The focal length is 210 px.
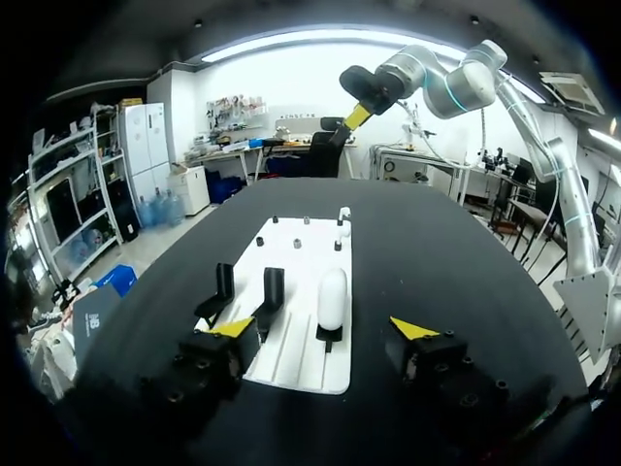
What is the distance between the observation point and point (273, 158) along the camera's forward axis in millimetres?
2494

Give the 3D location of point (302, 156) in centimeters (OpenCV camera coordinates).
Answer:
(-28.1, -109.1, 237.9)

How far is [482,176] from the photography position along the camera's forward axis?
254.6 cm

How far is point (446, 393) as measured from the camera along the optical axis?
0.045m

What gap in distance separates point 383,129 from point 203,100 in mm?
3182

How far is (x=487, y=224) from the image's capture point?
87.87 inches

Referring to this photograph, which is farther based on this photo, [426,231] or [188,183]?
[188,183]

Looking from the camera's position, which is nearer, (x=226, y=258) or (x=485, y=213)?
(x=226, y=258)

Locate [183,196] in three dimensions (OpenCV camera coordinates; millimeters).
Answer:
(-1861, -632, 2189)

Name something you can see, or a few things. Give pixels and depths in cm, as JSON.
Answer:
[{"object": "case", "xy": [332, 298], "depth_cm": 15.7}]

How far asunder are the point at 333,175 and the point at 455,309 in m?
2.152

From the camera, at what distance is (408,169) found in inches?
109.97

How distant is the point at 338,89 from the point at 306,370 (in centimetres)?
324.2

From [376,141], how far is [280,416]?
3.089m

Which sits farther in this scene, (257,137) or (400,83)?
(257,137)

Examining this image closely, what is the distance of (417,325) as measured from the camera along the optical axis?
191 mm

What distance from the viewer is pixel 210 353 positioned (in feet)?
0.217

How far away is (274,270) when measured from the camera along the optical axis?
0.654ft
